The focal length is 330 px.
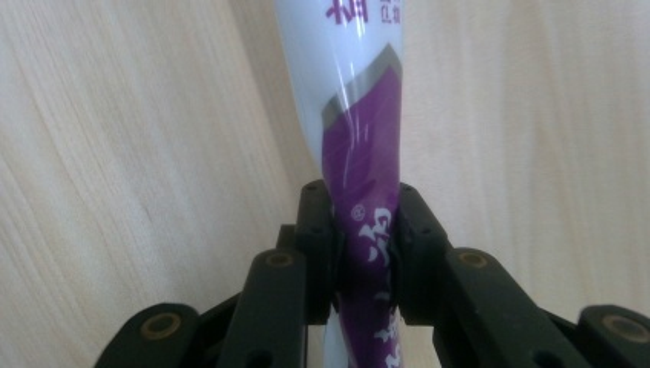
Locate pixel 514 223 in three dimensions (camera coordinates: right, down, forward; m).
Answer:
(0.084, 0.017, 0.146)

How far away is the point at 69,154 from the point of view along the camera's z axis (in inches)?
5.11

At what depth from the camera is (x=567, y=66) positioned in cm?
13.1

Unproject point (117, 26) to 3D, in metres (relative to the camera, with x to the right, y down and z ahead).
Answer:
(-0.075, -0.057, 0.120)

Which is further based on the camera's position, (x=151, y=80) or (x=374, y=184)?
(x=151, y=80)

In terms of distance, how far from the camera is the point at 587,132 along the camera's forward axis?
0.452ft

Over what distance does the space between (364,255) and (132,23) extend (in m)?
0.117

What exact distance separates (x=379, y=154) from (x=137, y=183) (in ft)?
0.348

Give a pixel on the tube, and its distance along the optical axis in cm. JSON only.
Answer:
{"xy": [361, 154], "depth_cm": 7.4}

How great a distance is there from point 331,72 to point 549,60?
0.360 ft

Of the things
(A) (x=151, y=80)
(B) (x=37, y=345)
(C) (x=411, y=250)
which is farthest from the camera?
(B) (x=37, y=345)

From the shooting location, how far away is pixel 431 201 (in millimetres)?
142

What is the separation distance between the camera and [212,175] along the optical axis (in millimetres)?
134

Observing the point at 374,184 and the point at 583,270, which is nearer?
the point at 374,184

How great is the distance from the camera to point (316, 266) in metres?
0.071

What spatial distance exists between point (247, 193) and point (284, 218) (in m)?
0.018

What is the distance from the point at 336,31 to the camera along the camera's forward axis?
6.6cm

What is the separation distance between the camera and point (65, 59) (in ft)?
0.400
